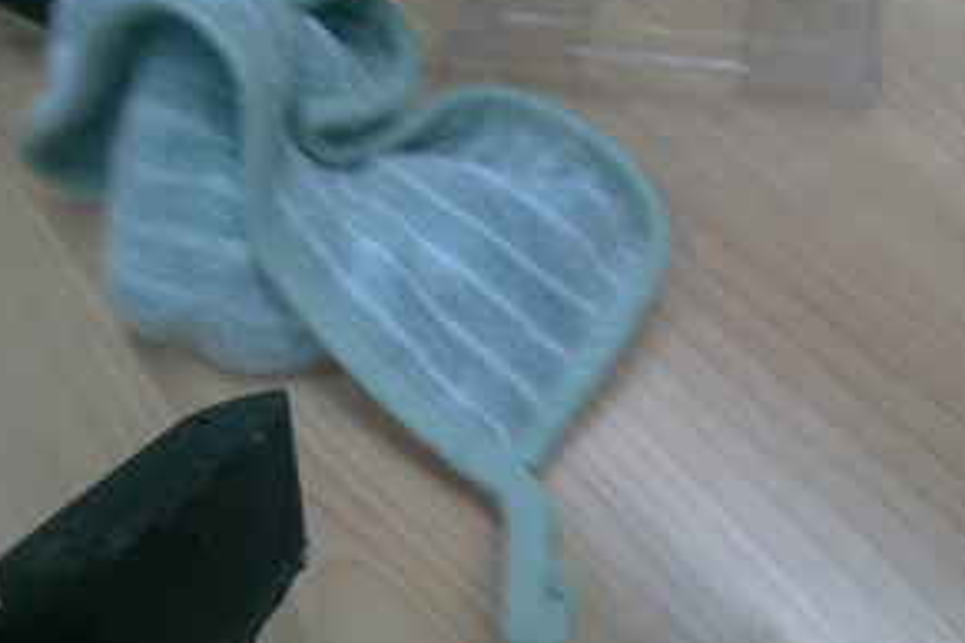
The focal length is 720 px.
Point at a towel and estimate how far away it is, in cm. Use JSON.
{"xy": [429, 243], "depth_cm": 18.6}
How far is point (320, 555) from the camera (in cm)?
16.3
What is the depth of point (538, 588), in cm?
15.4
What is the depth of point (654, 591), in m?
0.156
